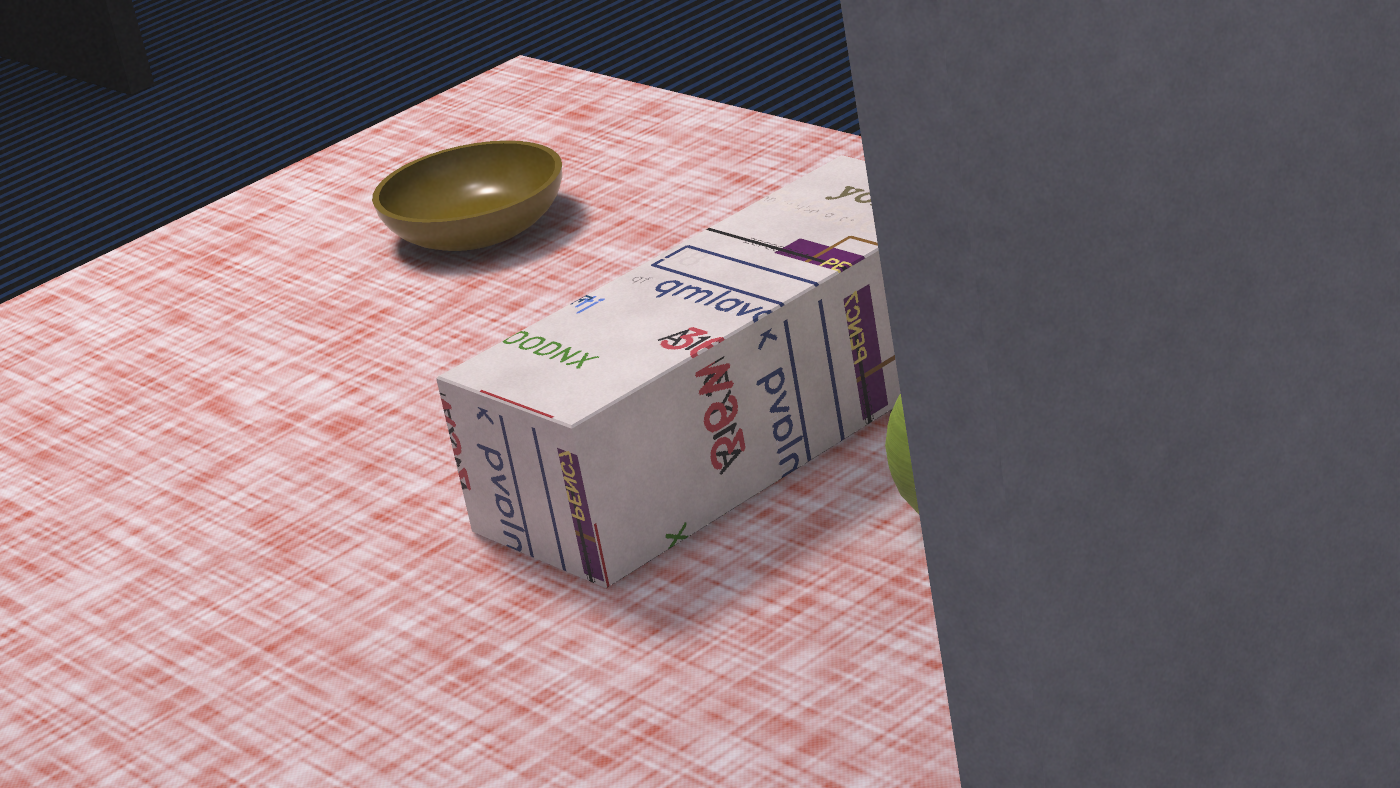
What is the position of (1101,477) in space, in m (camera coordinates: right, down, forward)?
(0.064, 0.013, 0.473)

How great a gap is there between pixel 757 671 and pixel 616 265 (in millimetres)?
329

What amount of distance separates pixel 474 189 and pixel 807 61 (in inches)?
98.88

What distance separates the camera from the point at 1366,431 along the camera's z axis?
52.3 centimetres

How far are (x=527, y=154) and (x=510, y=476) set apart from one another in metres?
0.319

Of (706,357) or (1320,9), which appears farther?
(706,357)

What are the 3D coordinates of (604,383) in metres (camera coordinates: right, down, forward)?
(-0.032, -0.004, 0.987)

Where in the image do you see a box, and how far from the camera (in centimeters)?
[680, 383], 99.3 centimeters

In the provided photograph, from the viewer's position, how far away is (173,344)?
122.8 cm

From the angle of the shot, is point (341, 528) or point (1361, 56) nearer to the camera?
point (1361, 56)

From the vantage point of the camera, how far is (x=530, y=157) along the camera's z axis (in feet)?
4.247

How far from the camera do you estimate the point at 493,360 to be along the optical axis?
101.7cm

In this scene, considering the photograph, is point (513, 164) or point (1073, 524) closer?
point (1073, 524)

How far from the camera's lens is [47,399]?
3.941 feet

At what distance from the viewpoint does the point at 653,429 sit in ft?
3.246

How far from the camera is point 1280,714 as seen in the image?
1.723ft

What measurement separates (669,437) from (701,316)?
5.0cm

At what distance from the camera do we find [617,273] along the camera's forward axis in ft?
3.992
